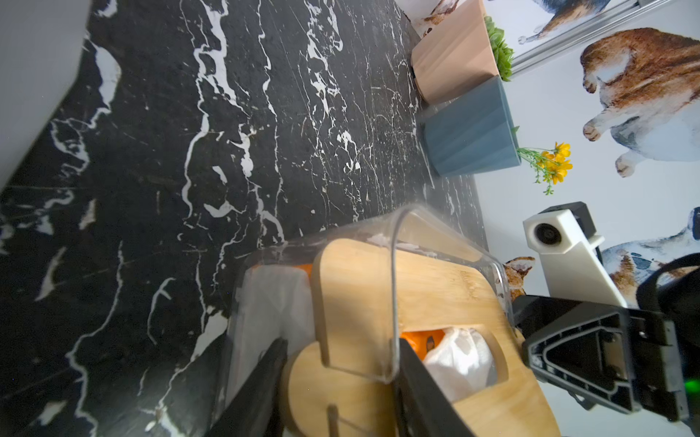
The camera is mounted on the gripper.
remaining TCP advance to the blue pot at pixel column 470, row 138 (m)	0.31
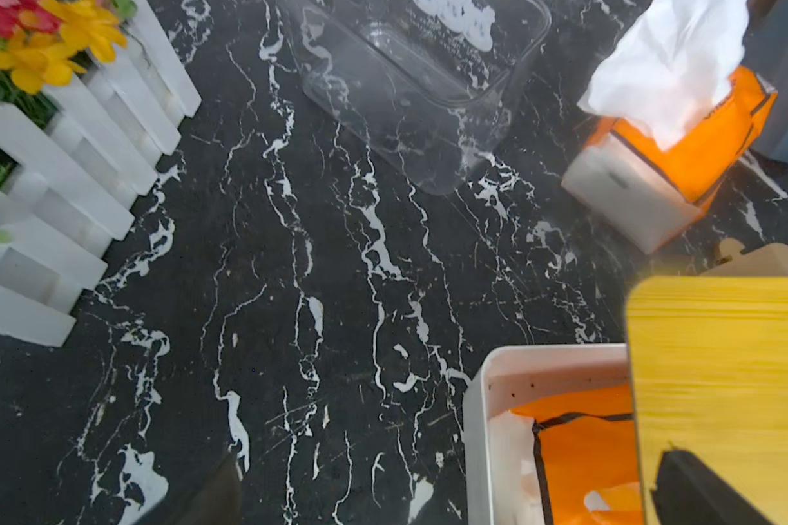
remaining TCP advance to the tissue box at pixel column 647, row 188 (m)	0.22
